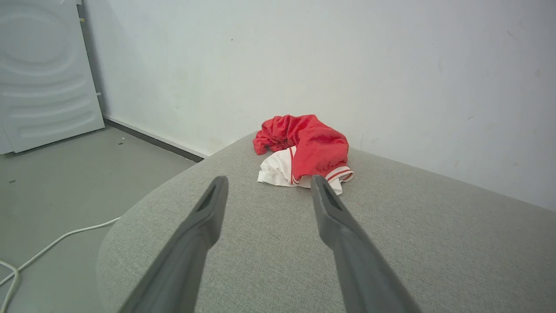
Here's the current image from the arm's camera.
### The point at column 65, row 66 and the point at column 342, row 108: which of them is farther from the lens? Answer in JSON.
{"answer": "point at column 65, row 66"}

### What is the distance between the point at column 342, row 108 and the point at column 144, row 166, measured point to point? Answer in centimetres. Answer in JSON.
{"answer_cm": 97.0}

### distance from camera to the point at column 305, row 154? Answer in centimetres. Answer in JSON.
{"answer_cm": 33.2}

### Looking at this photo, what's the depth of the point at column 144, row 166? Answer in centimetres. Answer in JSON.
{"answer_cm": 106.3}

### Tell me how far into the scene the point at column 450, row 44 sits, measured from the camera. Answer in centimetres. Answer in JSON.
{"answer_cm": 50.2}

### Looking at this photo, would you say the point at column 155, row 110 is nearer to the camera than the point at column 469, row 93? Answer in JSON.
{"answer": false}

